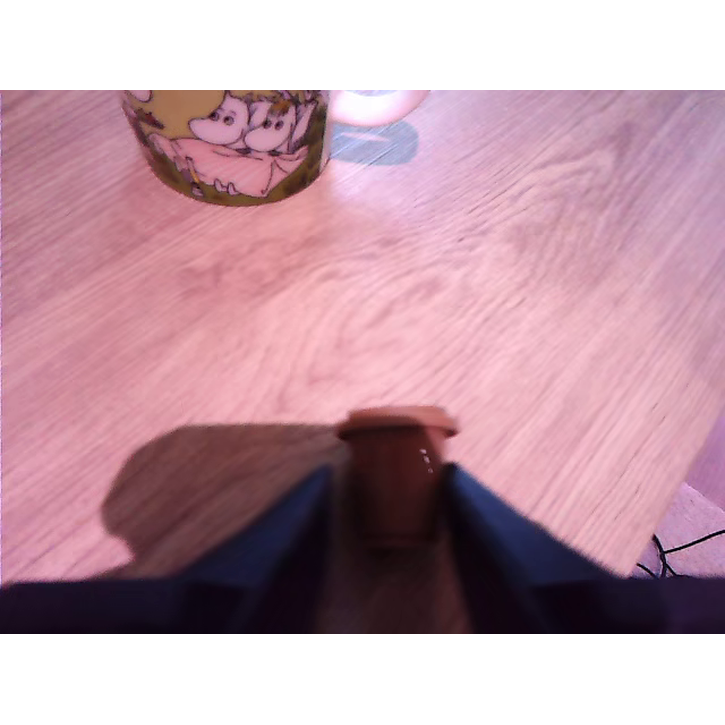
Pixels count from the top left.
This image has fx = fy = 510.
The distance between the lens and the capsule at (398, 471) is 12.2 cm.
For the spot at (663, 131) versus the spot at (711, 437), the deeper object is the spot at (663, 131).
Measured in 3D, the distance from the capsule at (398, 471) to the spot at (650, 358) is 10.2 cm.
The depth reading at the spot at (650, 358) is 16.9 cm.
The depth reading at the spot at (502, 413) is 15.4 cm.
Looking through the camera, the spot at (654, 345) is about 17.2 cm away.
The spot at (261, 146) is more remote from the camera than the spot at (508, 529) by 6.9 cm.
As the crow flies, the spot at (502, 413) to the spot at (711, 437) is 6.5 cm.
